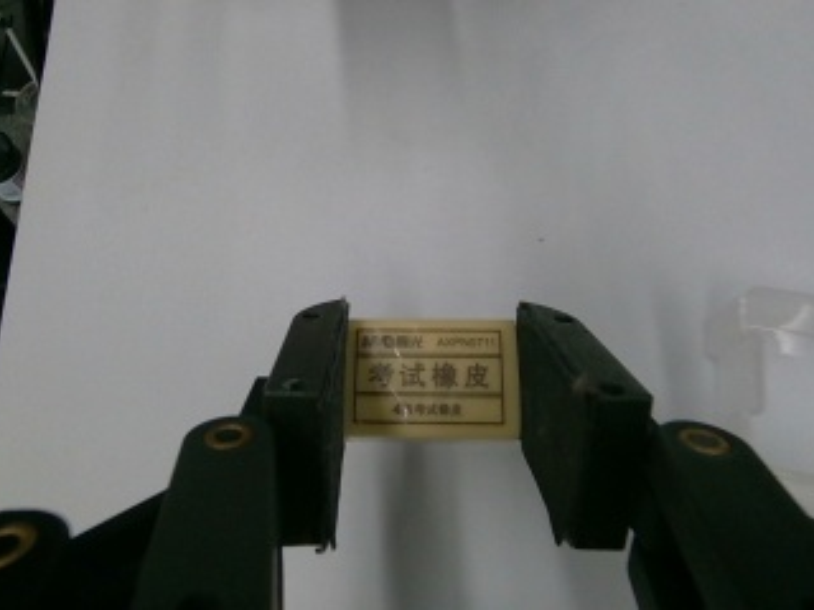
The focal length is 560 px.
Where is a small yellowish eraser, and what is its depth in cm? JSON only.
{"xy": [431, 387], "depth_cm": 8.6}
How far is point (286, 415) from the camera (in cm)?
6.8
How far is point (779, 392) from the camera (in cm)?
14.0
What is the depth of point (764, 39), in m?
0.18
